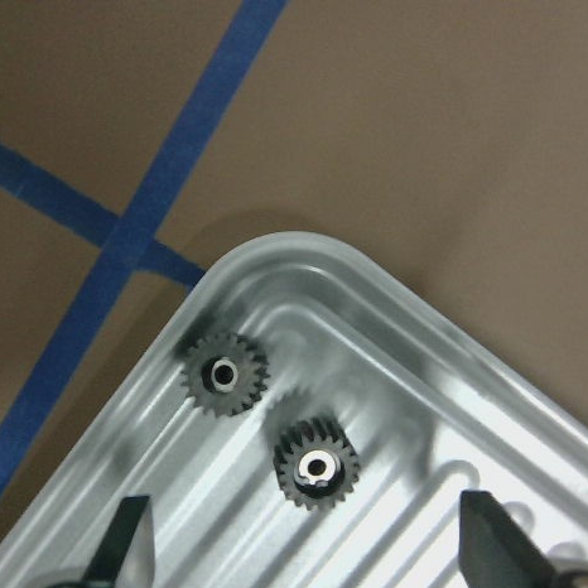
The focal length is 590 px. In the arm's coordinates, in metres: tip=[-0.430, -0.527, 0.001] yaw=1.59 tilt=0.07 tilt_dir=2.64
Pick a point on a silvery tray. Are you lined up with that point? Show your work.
Silvery tray: at (447, 365)
Going straight down, the gripper lands at: (301, 507)
Gap right in the image ≈ 0.040 m
Gap up in the image ≈ 0.039 m
Image right, in the arm's axes = (cos(yaw), sin(yaw)) = (cos(1.59), sin(1.59)) = (-0.019, 1.000)
Image up, in the arm's axes = (-sin(yaw), cos(yaw)) = (-1.000, -0.019)
Move = gap right * image right + gap up * image up = 0.040 * (-0.019, 1.000) + 0.039 * (-1.000, -0.019) = (-0.040, 0.039) m
Target = tip + move = (-0.430, -0.527) + (-0.040, 0.039) = (-0.470, -0.488) m
Distance to move = sqrt((-0.040)^2 + 0.039^2) = 0.056 m
Lined up (within 0.02 m)? 0.056 >= 0.02, so no
